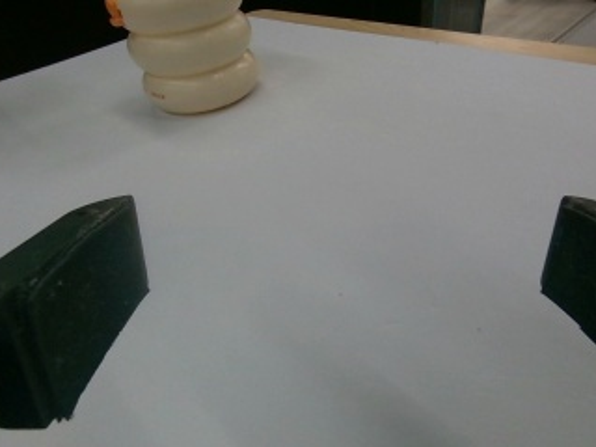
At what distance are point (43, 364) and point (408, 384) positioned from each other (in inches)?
4.67

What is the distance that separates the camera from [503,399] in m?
0.134

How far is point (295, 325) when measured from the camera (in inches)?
6.78

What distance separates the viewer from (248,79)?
0.346 m

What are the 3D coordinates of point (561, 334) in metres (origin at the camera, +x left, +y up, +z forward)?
(-0.101, -0.042, 0.148)

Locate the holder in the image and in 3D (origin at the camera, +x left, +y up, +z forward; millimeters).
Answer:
(189, 49), at (81, 131, 307)

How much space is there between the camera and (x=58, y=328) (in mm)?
66

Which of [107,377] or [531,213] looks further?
[531,213]

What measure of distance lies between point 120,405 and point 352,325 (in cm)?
9.5

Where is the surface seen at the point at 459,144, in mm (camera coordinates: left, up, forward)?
(-105, 51, 257)

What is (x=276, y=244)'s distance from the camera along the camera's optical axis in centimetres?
21.2

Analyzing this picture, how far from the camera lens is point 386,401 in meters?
0.141

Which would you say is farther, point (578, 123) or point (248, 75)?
point (248, 75)

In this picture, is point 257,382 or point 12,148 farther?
point 12,148

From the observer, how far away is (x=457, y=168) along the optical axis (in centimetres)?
23.7

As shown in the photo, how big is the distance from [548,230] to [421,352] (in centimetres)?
9.5

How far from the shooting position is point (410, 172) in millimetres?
241

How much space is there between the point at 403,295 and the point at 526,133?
0.159m
